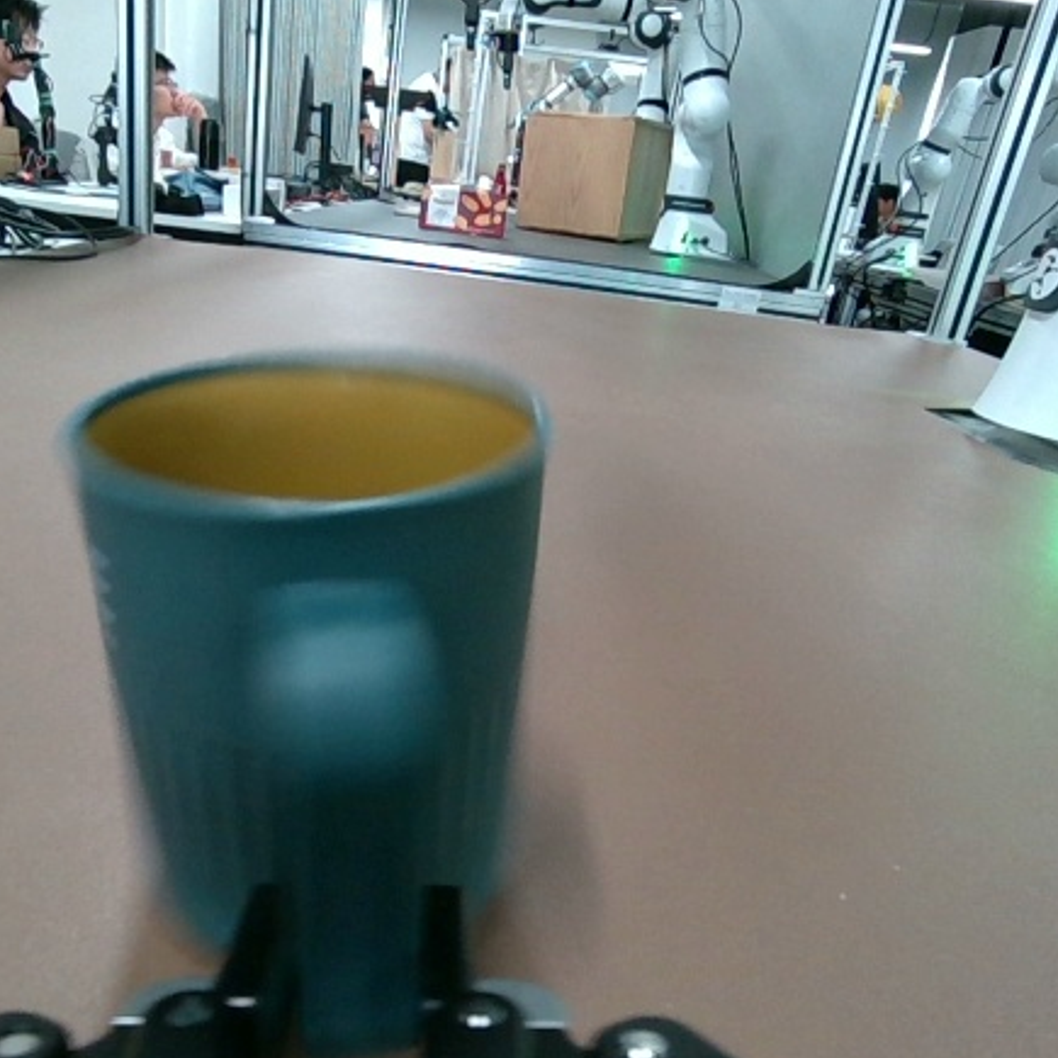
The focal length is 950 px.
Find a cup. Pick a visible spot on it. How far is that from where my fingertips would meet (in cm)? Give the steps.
Where the fingertips would meet: pixel (356, 940), depth ≈ 16.4 cm
Cup: pixel (314, 524), depth ≈ 12.7 cm
Forward = object depth - fingertip depth = 12.7 - 16.4 = -3.7 cm
Right of the fingertips ≈ -0.3 cm
Down from the fingertips ≈ -7.0 cm
Straight-line distance = sqrt(forward^2 + right^2 + down^2) = sqrt((-3.7)^2 + (-0.3)^2 + (-7.0)^2) = 7.9 cm
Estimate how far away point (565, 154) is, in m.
2.705
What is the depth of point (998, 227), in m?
1.243
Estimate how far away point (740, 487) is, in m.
0.508
